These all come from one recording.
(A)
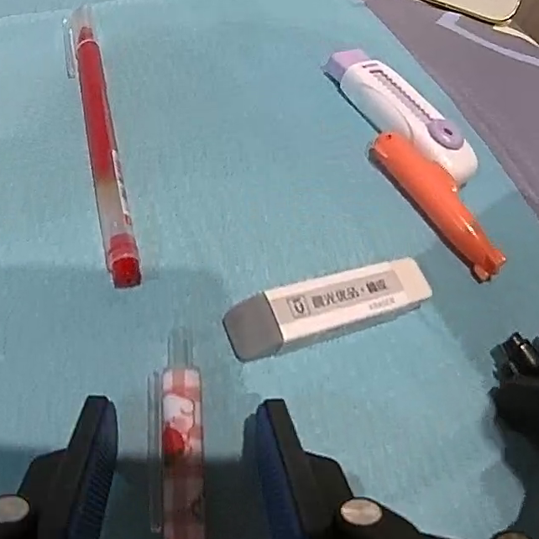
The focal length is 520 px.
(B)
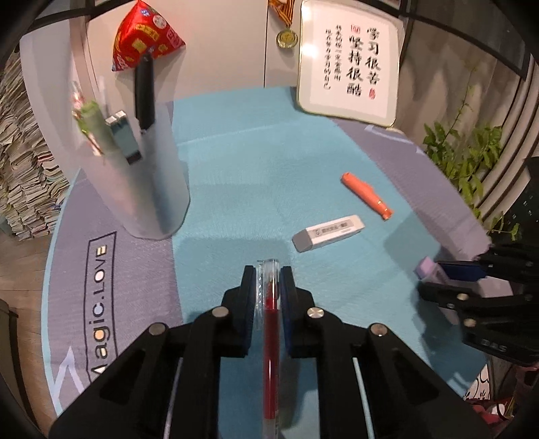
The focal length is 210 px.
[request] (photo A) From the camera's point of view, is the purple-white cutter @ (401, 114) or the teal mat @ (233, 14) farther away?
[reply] The teal mat
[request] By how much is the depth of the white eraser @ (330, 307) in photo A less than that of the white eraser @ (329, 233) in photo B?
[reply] 2.4 cm
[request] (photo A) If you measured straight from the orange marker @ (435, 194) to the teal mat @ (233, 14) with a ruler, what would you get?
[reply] 13.8 cm
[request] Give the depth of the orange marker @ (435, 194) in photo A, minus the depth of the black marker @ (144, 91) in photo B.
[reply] 8.6 cm
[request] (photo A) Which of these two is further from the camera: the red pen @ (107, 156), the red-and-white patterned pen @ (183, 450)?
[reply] The red pen
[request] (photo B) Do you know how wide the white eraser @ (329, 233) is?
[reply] 1.8 cm
